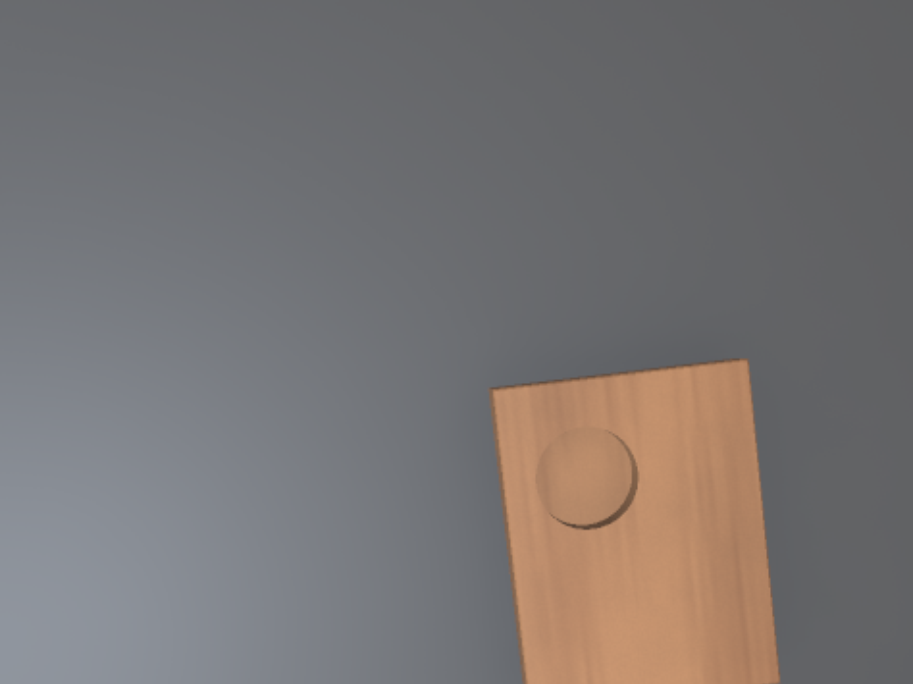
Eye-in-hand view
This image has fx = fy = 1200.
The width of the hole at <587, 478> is 29 millimetres.
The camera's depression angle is 87 deg.
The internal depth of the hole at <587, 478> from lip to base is 9 millimetres.
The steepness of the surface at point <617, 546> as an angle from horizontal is 0 deg.
